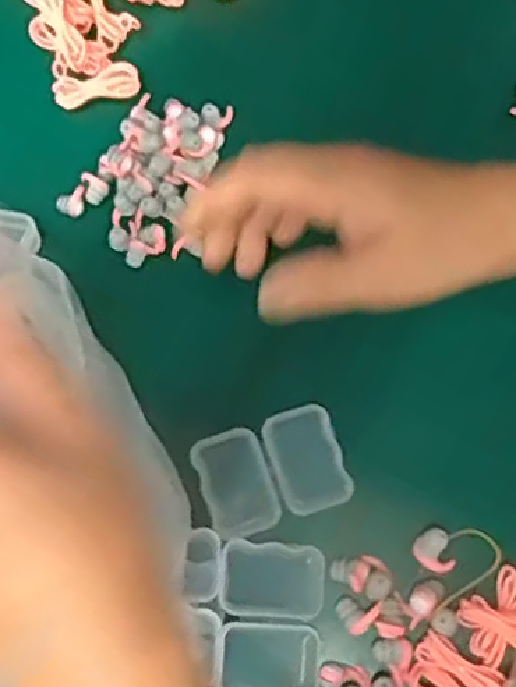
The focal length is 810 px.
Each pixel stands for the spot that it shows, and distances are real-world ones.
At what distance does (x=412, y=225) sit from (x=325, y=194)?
0.04m

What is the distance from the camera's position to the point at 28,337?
0.24m

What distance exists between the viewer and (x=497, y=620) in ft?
1.22

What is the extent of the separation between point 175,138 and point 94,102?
0.202ft

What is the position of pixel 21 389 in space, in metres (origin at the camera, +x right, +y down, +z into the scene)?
(-0.063, 0.014, 0.223)

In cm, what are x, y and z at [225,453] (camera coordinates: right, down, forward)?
(-1.7, 5.9, 42.2)

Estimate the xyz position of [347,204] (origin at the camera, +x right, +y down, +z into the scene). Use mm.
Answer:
(36, -52, 323)

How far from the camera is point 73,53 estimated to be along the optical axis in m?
0.50

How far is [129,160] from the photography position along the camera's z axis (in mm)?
467

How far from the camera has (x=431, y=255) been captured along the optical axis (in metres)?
0.32

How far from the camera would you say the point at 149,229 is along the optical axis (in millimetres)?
461

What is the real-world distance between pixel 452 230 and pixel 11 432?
18.8 centimetres

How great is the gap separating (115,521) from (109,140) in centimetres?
32.0

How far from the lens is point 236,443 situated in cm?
42.5

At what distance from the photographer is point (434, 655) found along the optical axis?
1.233ft

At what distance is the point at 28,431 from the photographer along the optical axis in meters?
0.21
